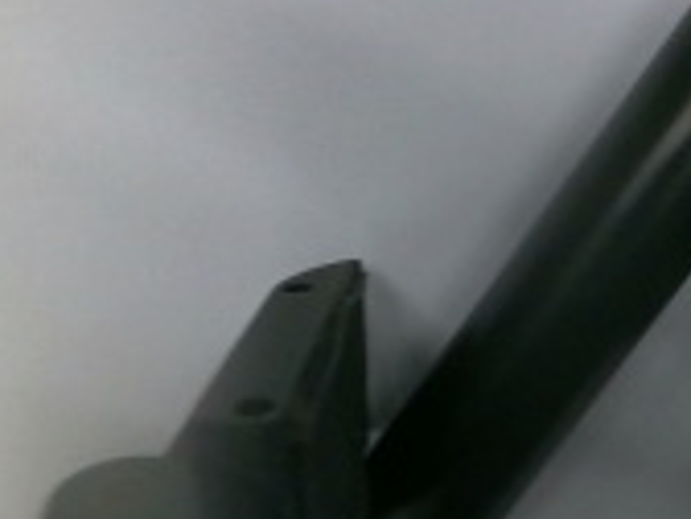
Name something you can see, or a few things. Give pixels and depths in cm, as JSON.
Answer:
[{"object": "black-handled makeup brush", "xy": [586, 294], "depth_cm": 8.8}]

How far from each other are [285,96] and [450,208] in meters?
0.023

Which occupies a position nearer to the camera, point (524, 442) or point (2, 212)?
point (524, 442)

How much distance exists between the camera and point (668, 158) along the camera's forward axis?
0.275 feet

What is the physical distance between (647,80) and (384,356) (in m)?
0.045

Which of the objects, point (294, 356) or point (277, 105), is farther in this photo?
point (277, 105)

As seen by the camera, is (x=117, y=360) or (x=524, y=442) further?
(x=117, y=360)

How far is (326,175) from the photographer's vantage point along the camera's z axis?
0.349 ft

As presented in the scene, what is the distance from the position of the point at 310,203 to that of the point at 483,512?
1.59 inches

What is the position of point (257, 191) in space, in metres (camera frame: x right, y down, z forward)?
(-0.010, -0.008, 0.108)

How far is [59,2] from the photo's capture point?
0.109m

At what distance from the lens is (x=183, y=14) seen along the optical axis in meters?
0.107

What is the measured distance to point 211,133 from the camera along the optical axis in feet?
0.355

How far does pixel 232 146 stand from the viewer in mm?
108

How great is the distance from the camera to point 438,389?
3.71 inches

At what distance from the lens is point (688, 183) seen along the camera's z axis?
84 mm

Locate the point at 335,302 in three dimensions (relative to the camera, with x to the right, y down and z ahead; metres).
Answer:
(-0.001, 0.004, 0.084)
